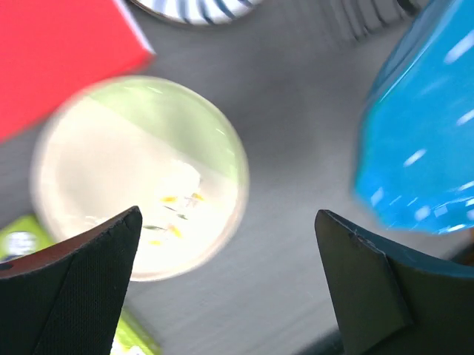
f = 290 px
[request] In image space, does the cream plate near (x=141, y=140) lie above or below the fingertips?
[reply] Above.
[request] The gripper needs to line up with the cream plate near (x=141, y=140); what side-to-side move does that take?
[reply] 3.8 in left.
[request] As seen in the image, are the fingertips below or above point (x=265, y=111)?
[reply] Below.
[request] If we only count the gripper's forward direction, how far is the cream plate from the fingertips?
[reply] 5.7 in.
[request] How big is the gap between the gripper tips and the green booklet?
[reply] 9.0 in.
